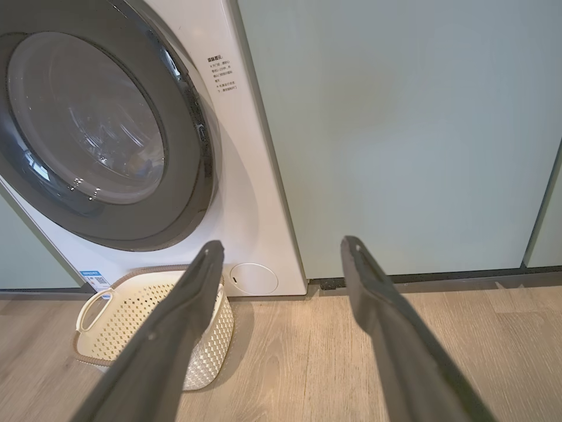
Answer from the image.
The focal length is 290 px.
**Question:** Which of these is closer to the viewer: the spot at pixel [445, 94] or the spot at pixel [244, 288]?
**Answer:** The spot at pixel [445, 94].

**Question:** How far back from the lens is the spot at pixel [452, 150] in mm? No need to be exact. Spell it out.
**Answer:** Four hundred fourteen millimetres.

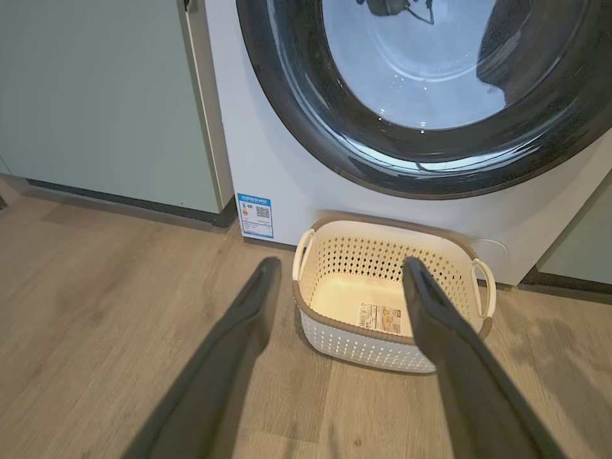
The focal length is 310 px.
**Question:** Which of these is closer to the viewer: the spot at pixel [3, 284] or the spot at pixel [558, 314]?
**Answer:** The spot at pixel [558, 314].

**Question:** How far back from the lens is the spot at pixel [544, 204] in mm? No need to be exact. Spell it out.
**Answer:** Four hundred sixty millimetres.

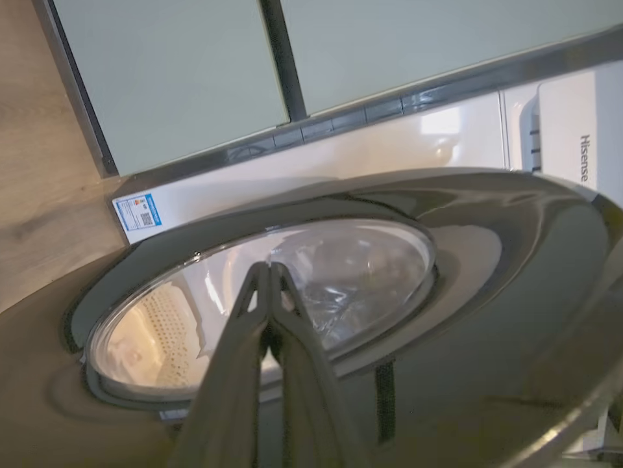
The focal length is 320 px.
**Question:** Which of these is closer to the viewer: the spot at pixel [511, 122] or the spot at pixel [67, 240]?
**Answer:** The spot at pixel [511, 122].

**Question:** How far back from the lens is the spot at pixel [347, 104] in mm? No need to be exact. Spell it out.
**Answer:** Four hundred twenty-eight millimetres.

